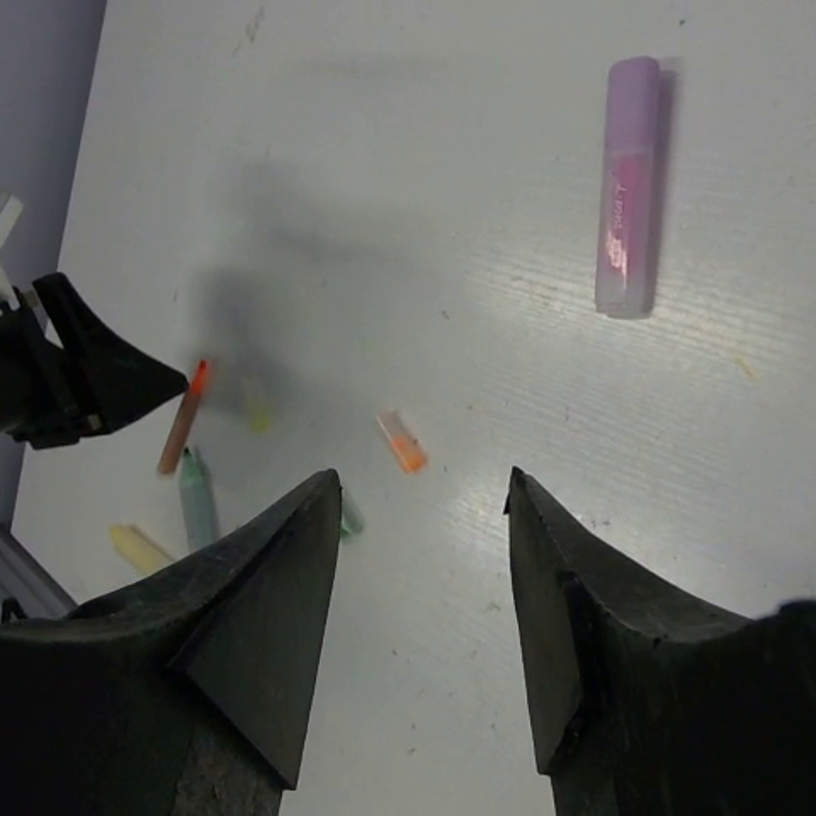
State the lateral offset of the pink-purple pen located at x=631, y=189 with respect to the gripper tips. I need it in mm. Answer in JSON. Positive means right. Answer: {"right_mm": 89}
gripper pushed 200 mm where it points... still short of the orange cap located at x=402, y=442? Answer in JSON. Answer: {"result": false}
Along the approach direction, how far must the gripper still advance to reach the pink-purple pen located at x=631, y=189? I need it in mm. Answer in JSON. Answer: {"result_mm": 192}
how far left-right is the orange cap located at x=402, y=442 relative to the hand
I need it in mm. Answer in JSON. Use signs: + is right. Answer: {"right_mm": -21}
